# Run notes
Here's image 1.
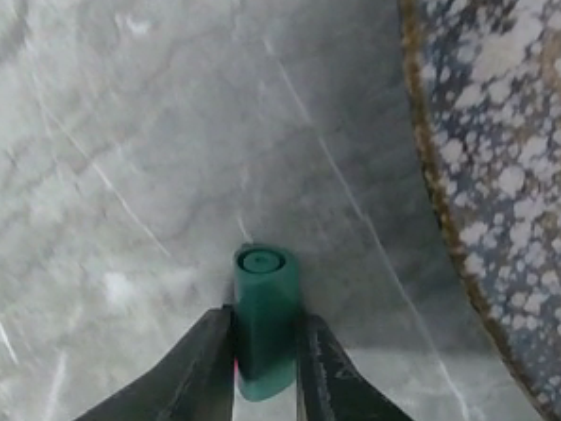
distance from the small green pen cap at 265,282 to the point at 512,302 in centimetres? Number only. 4.7
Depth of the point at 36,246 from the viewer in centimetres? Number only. 15.8
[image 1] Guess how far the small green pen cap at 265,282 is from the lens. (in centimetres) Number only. 14.0
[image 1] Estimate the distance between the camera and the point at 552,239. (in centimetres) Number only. 11.1
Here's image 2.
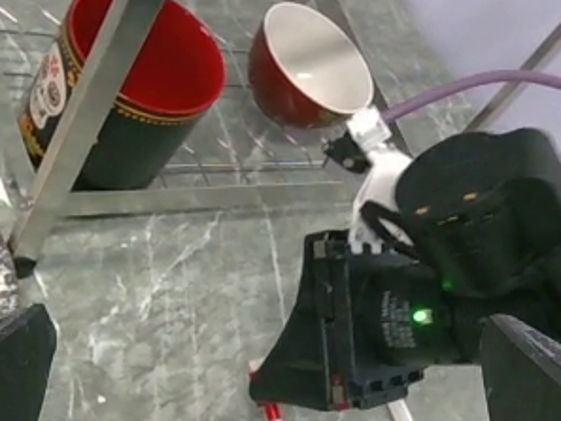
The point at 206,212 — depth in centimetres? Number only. 59.0
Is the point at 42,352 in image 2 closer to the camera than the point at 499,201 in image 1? no
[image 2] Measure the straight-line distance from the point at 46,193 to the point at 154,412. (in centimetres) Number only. 15.2
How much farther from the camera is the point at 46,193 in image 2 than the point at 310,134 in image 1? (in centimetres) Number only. 29.7
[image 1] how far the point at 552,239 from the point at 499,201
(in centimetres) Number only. 1.2
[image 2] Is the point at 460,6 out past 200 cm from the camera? no
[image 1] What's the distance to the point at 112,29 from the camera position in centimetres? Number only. 12.9
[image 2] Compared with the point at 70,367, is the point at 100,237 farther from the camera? yes
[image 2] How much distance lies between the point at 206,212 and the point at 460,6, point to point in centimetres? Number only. 55.2
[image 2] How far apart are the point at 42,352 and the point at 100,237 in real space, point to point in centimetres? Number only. 39.1
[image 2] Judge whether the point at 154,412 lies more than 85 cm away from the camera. no
